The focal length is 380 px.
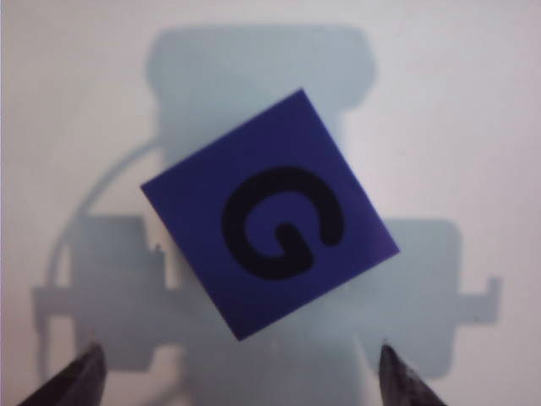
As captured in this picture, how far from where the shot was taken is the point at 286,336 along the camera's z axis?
0.515ft

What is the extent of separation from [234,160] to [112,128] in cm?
7.5

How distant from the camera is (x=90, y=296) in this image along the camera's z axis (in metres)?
0.157

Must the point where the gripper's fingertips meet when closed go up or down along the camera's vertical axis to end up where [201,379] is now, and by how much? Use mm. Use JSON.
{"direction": "down", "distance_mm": 36}

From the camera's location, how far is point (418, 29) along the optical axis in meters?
0.143

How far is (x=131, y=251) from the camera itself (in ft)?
0.508

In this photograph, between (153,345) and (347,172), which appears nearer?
(347,172)

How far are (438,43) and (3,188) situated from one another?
6.98 inches

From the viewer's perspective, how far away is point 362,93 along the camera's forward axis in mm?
146

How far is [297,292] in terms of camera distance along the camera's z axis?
103 millimetres

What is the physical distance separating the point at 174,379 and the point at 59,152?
0.103 m

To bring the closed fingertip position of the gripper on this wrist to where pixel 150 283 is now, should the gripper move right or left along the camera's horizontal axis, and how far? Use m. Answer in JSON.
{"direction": "left", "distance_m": 0.042}

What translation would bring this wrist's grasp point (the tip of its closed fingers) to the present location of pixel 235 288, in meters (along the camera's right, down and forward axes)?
(-0.002, -0.014, 0.008)

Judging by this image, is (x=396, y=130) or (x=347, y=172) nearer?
(x=347, y=172)

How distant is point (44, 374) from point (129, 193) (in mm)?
86

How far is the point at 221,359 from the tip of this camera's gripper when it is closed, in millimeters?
70

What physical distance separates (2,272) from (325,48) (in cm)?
15.7

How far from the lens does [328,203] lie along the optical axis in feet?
0.330

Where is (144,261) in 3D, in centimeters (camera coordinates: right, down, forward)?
(-5.3, 2.4, 15.5)

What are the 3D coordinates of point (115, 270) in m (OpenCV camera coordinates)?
(-0.065, 0.028, 0.156)

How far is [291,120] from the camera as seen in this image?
0.324ft

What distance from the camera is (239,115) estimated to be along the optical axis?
0.148 metres

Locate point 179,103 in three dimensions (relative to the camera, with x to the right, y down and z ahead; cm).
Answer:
(-3.7, -3.8, 14.8)

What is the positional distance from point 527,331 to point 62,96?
0.676ft
